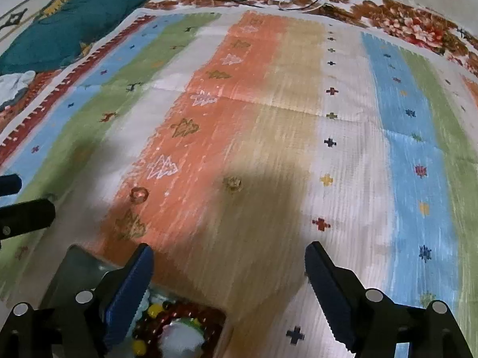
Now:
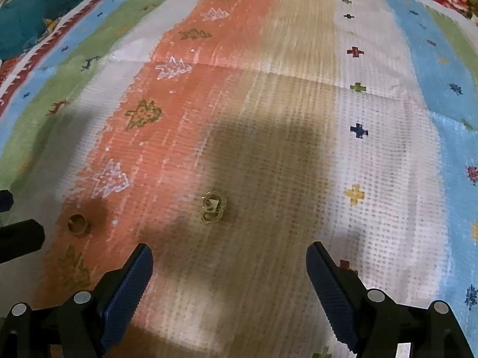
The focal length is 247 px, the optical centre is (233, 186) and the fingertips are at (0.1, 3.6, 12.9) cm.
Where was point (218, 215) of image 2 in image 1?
[239, 188]
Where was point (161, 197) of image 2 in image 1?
[201, 178]
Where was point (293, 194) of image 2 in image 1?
[287, 177]
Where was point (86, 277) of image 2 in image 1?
[142, 229]
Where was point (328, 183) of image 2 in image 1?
[309, 172]
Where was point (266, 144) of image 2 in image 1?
[270, 148]
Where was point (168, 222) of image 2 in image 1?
[206, 193]
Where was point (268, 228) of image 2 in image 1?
[271, 196]
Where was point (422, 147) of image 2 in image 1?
[375, 151]
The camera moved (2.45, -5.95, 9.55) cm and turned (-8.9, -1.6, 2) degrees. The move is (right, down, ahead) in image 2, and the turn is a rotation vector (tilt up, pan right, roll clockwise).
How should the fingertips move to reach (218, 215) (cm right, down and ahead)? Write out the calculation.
Same point in image 1: (239, 188)
Lens distortion: small
Without the rotation = (239, 188) rotated by (8.9, 1.6, -2) degrees = (245, 149)
Parallax in y = 149 - 215 = -66 px
Pixels from centre = 149 - 186 = -37 px
Depth = (focal length * move down - pixels from centre * move ahead) / parallax = (247 * (-5.95) - (-37) * 9.55) / (-66) = (-1469.65 - (-353.35)) / (-66) = -1116.3 / (-66) = 16.9 cm
Right of the camera = (x - centre x) * depth / focal length = (218 - 233) * 16.9 / 247 = -1.0 cm
Down from the camera = (y - centre y) * depth / focal length = (215 - 186) * 16.9 / 247 = 2.0 cm
From the fingertips = (right, down, depth) - fingertips = (-1.0, 2.0, 16.9) - (0.1, 3.6, 12.9) = (-1.1, -1.6, 4.0) cm
Between the fingers? no
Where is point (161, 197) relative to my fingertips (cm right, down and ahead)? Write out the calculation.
Same point in image 1: (201, 178)
Lens distortion: small
Without the rotation = (201, 178) rotated by (8.9, 1.6, -2) degrees = (207, 140)
Parallax in y = 140 - 197 = -57 px
Pixels from centre = 140 - 186 = -46 px
Depth = (focal length * move down - pixels from centre * move ahead) / parallax = (247 * (-5.95) - (-46) * 9.55) / (-57) = (-1469.65 - (-439.3)) / (-57) = -1030.35 / (-57) = 18.1 cm
Right of the camera = (x - centre x) * depth / focal length = (161 - 233) * 18.1 / 247 = -5.3 cm
Down from the camera = (y - centre y) * depth / focal length = (197 - 186) * 18.1 / 247 = 0.8 cm
From the fingertips = (right, down, depth) - fingertips = (-5.3, 0.8, 18.1) - (0.1, 3.6, 12.9) = (-5.4, -2.8, 5.2) cm
Between the fingers? no
